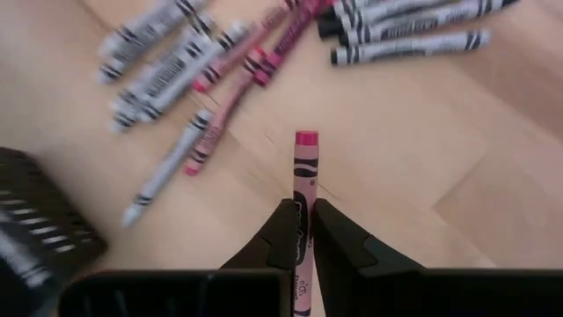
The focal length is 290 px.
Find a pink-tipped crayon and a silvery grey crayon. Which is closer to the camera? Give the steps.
Pink-tipped crayon: at (204, 149), depth ≈ 16.7 cm
Silvery grey crayon: at (462, 40), depth ≈ 14.2 cm
Depths: 14.2 < 16.7
Answer: silvery grey crayon
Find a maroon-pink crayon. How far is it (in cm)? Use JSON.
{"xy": [305, 161], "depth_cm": 10.1}
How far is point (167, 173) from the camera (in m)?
0.17
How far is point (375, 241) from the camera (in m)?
0.07
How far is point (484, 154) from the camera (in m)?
0.15
